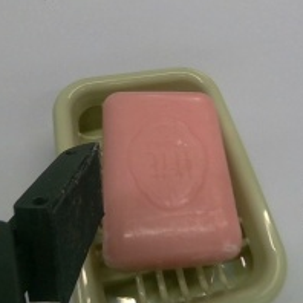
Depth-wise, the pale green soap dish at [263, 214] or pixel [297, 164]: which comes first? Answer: The pale green soap dish at [263, 214].
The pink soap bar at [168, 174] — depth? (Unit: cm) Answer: 13.1 cm.
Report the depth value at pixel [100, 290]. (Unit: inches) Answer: 5.0 in.
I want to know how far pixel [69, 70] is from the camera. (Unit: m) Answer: 0.213 m.
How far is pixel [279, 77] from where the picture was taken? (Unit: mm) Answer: 220 mm.
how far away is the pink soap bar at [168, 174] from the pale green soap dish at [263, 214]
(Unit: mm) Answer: 46 mm.
